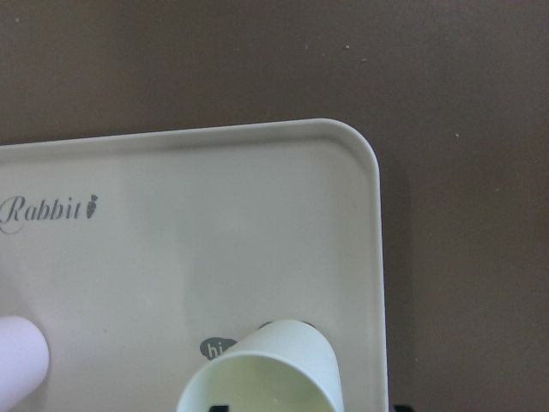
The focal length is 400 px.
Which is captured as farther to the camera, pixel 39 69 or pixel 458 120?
pixel 39 69

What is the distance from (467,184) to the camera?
8.88 inches

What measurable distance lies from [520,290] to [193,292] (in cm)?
19.5

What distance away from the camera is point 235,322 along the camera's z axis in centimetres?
25.5

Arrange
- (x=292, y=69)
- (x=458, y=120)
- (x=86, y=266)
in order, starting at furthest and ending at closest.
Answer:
(x=86, y=266) > (x=292, y=69) > (x=458, y=120)

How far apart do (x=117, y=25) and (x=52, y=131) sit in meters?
0.089

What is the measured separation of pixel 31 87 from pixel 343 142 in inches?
9.05

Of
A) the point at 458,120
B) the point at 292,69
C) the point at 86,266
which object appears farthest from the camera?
the point at 86,266

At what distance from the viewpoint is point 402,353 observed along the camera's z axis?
0.234m

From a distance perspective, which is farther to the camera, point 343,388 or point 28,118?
point 28,118

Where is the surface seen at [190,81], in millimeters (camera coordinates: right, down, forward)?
(-56, -81, 261)

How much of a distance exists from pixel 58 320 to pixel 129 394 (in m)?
0.074

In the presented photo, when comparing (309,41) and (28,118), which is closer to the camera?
(309,41)

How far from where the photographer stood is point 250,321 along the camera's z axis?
253mm

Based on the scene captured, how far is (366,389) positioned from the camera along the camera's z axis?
23.7 cm

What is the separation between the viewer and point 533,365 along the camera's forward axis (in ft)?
0.719

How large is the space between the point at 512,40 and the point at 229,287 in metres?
0.220

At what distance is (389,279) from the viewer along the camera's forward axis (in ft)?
0.772

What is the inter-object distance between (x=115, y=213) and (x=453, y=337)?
229 mm

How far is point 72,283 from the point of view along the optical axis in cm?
28.2

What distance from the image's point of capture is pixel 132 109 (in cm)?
27.1

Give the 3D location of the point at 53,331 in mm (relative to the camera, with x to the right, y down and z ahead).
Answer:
(-160, 92, 286)

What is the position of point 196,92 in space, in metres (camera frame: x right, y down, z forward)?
(-0.052, -0.074, 0.261)
